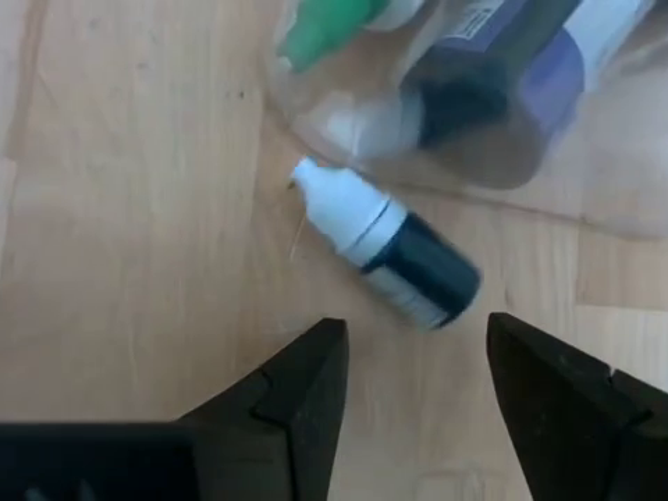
Query: Quick one: depth of the point at column 10, row 120, in centimetres? Use a full sentence.
Result: The point at column 10, row 120 sits 9.3 centimetres from the camera.
Query: How far is the point at column 216, row 75 away from the small food coloring bottle located at column 390, row 260, in centimetres? Use a full sentence.
Result: Measured point to point, the point at column 216, row 75 and the small food coloring bottle located at column 390, row 260 are 5.4 centimetres apart.
Query: How far is it from the point at column 224, row 227 over to the point at column 365, row 458, in centimetres? Use a full sentence.
Result: The direct distance between the point at column 224, row 227 and the point at column 365, row 458 works out to 6.0 centimetres.
Query: If you stretched a string from the point at column 73, row 228 straight to the point at column 10, row 120, how long would it be, in centimetres? Use a full sentence.
Result: Between the point at column 73, row 228 and the point at column 10, row 120, the distance is 2.4 centimetres.
